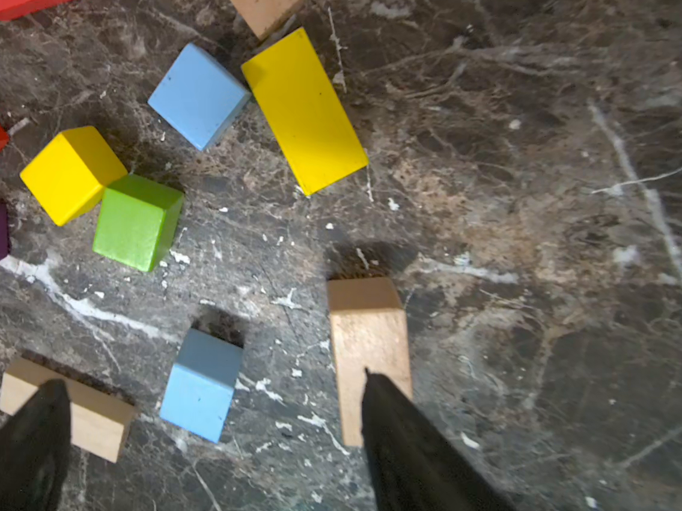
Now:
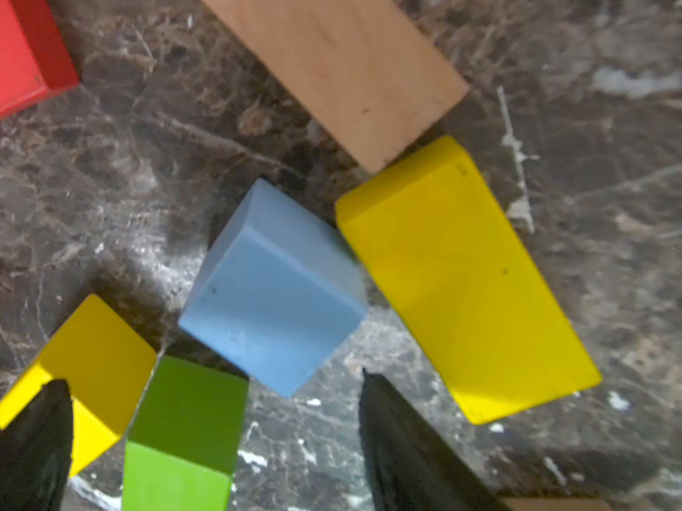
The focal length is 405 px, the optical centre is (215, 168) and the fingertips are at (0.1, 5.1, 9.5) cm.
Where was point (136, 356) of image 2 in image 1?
[114, 163]
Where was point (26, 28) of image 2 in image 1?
out of view
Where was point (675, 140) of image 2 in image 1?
[409, 42]
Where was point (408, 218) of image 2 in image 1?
[274, 61]
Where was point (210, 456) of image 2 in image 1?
[154, 202]
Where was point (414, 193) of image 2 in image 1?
[276, 48]
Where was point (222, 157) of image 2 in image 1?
[185, 37]
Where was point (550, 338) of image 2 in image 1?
[342, 135]
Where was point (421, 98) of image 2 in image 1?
out of view
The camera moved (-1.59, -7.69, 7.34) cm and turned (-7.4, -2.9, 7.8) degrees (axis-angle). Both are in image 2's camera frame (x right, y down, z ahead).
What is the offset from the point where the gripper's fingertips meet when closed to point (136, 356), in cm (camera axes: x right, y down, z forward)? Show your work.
Same point in image 1: (114, 163)
Lens distortion: small
Without the rotation = (114, 163) rotated by (7.4, 2.9, -7.8) degrees = (131, 123)
Shift in y = 123 - 356 = -233 px
Pixels from centre = 123 - 168 = -45 px
Depth = (focal length * move down - pixels from centre * move ahead) / shift = (405 * (-7.69) - (-45) * 7.34) / (-233) = (-3114.45 - (-330.3)) / (-233) = -2784.15 / (-233) = 11.9 cm
Right of the camera ≈ -2.3 cm
Down from the camera ≈ 5.2 cm
Offset = (right, down, depth) - fingertips = (-2.3, 5.2, 11.9) - (0.1, 5.1, 9.5) = (-2.4, 0.1, 2.4) cm
Between the fingers? no
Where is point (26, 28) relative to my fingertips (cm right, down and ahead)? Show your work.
Same point in image 1: out of view, so can't triangulate
Estimated depth ≈ 9.5 cm
Right of the camera ≈ -4.5 cm
Down from the camera ≈ -3.1 cm
Offset = (right, down, depth) - fingertips = (-4.5, -3.1, 9.5) - (0.1, 5.1, 9.5) = (-4.6, -8.2, 0.0) cm
Between the fingers? no
